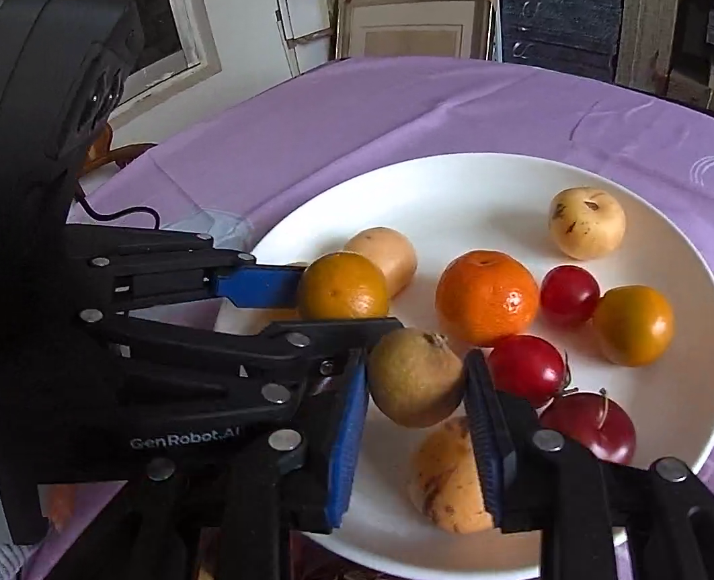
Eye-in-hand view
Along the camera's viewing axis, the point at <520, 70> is 49.1 centimetres out.
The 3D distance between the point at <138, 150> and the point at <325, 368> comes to 102.8 centimetres.
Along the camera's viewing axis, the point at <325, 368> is 12.8 centimetres out.
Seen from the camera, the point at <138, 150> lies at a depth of 91.0 centimetres.
